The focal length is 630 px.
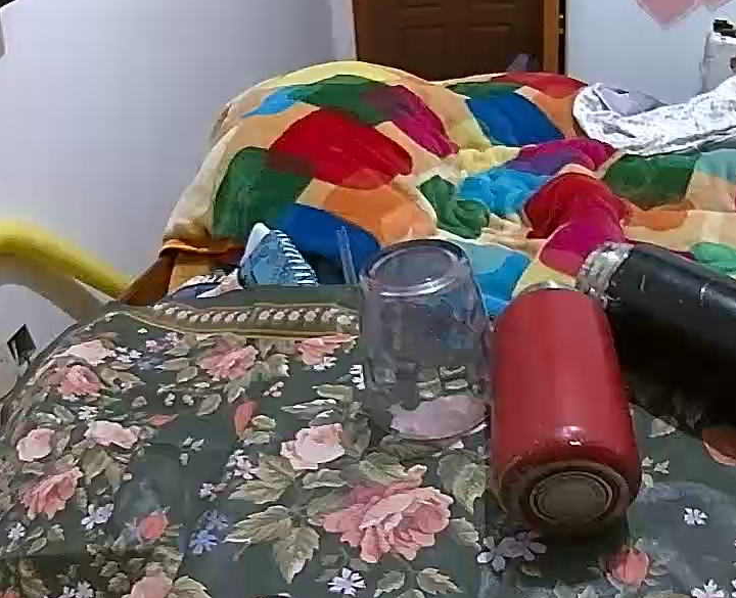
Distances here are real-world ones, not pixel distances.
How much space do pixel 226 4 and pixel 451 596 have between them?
217.1cm

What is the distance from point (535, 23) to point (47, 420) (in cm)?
261.8

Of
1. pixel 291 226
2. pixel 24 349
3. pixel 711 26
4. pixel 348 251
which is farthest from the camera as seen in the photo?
pixel 711 26

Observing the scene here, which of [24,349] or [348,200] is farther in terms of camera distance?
[24,349]

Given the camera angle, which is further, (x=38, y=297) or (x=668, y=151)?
(x=38, y=297)

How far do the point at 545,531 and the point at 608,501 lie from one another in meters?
0.031

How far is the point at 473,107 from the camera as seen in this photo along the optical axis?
3.264 feet

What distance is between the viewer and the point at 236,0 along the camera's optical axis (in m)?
2.047

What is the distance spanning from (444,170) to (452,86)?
351 millimetres

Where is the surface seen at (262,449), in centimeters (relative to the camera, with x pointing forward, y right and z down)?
(34.1, -6.1, 8.0)

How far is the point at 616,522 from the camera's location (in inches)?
9.65

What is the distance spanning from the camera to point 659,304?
0.290 metres

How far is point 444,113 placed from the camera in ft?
3.146

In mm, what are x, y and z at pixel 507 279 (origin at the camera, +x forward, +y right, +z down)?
(602, 134, -20)

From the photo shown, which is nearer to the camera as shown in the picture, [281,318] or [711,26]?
[281,318]

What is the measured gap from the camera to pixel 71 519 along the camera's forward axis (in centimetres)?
35.9

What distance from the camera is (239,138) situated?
2.842 feet

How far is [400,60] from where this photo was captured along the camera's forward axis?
9.304 ft

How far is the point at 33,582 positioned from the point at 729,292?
43.6 centimetres

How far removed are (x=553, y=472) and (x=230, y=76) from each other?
2.124m

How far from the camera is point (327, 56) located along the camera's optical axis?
2.807 m

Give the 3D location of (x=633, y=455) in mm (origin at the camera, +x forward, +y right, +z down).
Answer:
(224, 103, 60)

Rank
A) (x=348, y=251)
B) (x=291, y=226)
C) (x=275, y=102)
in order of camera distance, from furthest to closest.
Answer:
1. (x=275, y=102)
2. (x=291, y=226)
3. (x=348, y=251)
